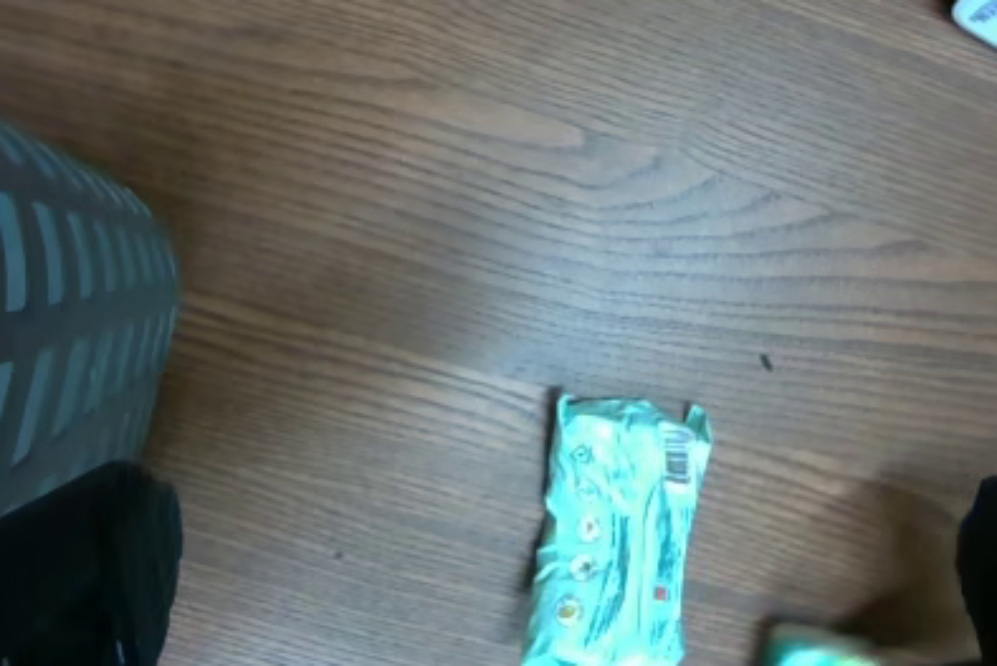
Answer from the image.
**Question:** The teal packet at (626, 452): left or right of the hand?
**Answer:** Right.

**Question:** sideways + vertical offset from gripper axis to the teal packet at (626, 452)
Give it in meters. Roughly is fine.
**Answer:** Right: 0.03 m, down: 0.18 m.

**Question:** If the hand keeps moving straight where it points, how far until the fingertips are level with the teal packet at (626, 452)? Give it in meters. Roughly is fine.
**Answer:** Approx. 0.22 m.

